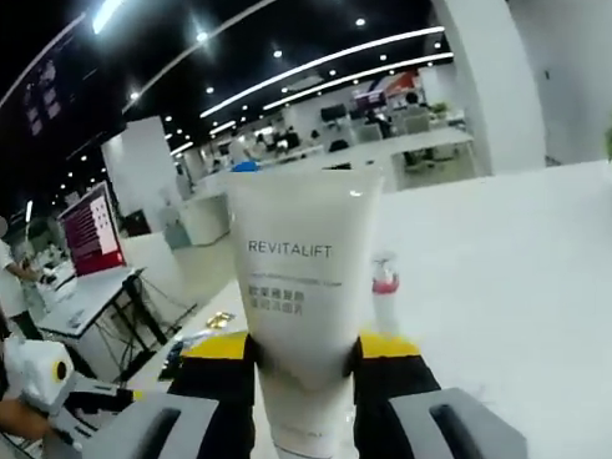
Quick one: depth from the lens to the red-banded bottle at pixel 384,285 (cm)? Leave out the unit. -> 35
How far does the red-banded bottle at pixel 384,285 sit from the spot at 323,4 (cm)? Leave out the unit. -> 389
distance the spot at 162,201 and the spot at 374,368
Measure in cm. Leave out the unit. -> 484
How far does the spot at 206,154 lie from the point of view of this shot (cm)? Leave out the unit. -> 519
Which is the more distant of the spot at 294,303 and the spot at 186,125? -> spot at 186,125
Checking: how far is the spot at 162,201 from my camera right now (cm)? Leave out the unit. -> 416
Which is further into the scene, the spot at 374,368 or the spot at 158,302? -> spot at 158,302
